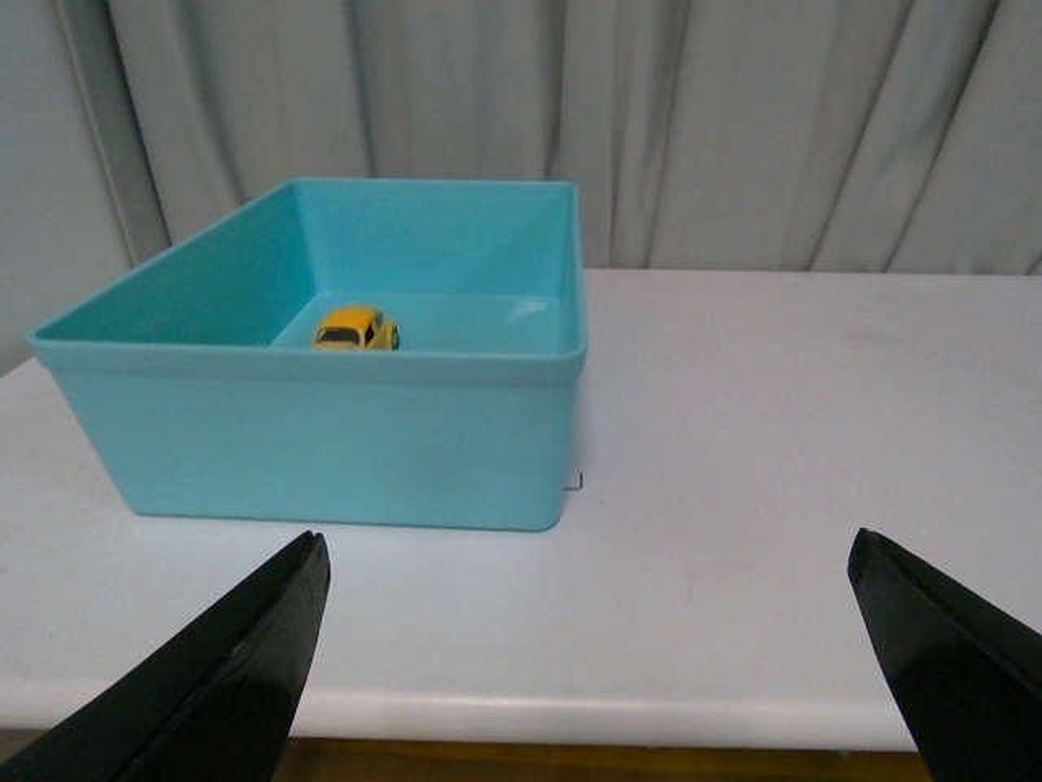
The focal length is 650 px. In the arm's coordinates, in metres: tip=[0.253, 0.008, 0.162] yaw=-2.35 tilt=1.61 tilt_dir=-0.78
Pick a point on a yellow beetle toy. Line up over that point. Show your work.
Yellow beetle toy: pixel (357, 331)
Going straight down, the gripper lands: below the image
Offset right in the image ≈ -0.120 m
Offset up in the image ≈ 0.354 m
Image right, in the arm's axes = (cos(yaw), sin(yaw)) = (cos(-2.35), sin(-2.35)) = (-0.703, -0.711)
Image up, in the arm's axes = (-sin(yaw), cos(yaw)) = (0.711, -0.703)
Move = offset right * image right + offset up * image up = -0.120 * (-0.703, -0.711) + 0.354 * (0.711, -0.703) = (0.336, -0.164) m
New position = tip + move = (0.253, 0.008) + (0.336, -0.164) = (0.589, -0.156) m
Length of the move = sqrt(0.336^2 + (-0.164)^2) = 0.374 m
Lined up before the move (within 0.02 m)? 0.374 >= 0.02, so no
